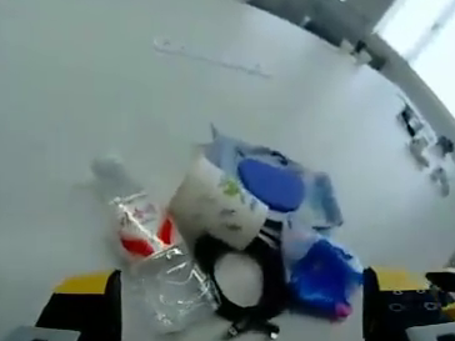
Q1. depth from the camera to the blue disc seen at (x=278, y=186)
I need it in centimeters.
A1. About 36.4 centimeters.

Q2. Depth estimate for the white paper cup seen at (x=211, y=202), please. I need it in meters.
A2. Its depth is about 0.227 meters.

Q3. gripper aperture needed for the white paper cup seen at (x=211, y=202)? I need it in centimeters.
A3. Approximately 8.1 centimeters.

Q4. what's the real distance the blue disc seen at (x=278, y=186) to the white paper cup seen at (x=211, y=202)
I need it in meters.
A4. I'd say 0.159 meters.

